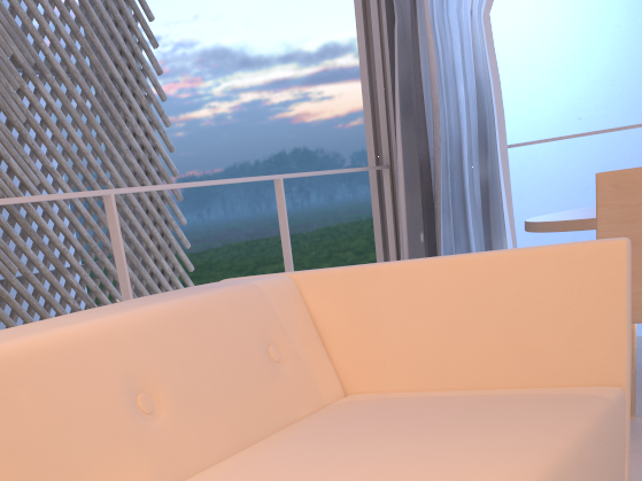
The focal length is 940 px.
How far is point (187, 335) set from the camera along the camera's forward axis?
0.96m

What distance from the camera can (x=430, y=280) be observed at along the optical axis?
3.67 feet

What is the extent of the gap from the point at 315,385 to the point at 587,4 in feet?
26.1

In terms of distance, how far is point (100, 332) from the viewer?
2.82 feet

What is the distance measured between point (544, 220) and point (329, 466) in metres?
1.09

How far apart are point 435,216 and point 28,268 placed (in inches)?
78.8

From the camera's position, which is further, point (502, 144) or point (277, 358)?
point (502, 144)

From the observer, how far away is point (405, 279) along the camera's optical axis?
1.13 metres

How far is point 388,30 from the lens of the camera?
8.68ft

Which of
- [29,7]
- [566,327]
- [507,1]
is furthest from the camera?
[507,1]

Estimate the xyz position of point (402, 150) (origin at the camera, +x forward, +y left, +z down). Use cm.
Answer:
(251, -19, -19)

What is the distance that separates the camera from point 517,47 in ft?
29.0

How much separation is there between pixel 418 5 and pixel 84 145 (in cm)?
214

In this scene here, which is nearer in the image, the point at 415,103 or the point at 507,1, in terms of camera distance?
the point at 415,103

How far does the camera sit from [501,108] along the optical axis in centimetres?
255

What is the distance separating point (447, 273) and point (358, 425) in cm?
24

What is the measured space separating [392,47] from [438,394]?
1.69 metres

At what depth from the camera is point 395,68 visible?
2.53m

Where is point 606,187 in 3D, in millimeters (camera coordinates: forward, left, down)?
(1478, -404, -63)

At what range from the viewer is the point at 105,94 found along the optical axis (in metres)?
4.57

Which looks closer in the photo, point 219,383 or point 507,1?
point 219,383

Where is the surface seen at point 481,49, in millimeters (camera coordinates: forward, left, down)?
(2541, -371, -407)

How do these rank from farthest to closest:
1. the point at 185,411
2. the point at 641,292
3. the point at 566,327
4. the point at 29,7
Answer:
the point at 29,7, the point at 641,292, the point at 566,327, the point at 185,411
